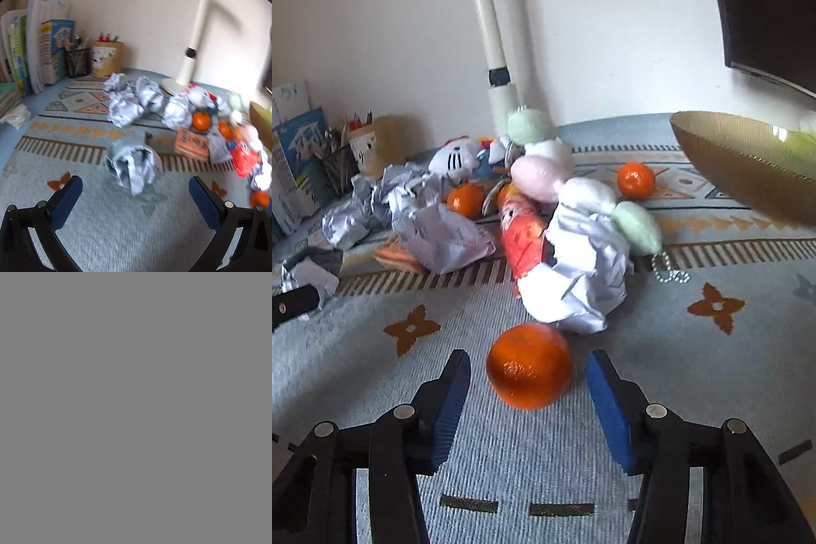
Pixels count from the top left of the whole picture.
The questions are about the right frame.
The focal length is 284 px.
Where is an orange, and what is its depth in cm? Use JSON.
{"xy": [529, 372], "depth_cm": 11.0}
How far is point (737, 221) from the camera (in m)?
0.210
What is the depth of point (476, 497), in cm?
9.7
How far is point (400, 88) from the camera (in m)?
0.420
